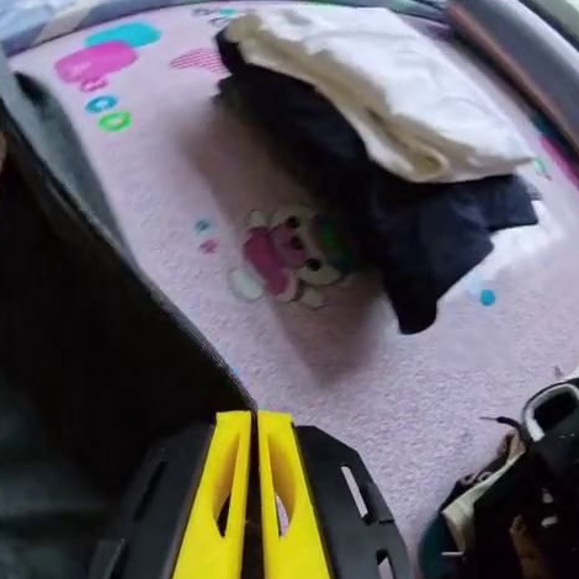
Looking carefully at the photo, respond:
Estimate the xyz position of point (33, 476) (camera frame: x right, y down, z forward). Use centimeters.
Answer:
(-21.8, 14.0, 20.9)

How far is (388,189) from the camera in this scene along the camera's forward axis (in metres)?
0.303

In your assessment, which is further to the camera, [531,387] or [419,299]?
[531,387]

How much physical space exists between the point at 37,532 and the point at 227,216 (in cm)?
36.4

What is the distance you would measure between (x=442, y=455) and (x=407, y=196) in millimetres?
254

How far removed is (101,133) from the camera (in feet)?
1.370

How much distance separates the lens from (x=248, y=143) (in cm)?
44.8

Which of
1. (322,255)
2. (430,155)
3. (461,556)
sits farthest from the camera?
(322,255)

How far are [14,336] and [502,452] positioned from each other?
21.19 inches

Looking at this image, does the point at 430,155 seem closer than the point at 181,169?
Yes

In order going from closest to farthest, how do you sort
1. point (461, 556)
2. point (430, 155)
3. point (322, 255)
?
1. point (461, 556)
2. point (430, 155)
3. point (322, 255)

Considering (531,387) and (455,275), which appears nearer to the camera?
(455,275)

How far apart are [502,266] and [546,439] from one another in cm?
38.1

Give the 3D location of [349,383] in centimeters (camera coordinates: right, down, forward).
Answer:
(5.9, 8.8, 32.7)

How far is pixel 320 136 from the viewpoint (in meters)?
0.329

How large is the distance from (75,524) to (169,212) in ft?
1.064

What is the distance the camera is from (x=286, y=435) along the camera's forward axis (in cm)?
9.8

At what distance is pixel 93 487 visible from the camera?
22.2 cm

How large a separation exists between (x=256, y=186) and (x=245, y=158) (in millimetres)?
50

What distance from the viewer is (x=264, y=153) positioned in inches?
17.48

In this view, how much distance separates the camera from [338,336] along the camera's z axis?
347 millimetres

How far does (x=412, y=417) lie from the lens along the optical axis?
32.8 cm

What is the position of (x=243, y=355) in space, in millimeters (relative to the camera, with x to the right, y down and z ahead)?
(-43, 60, 316)
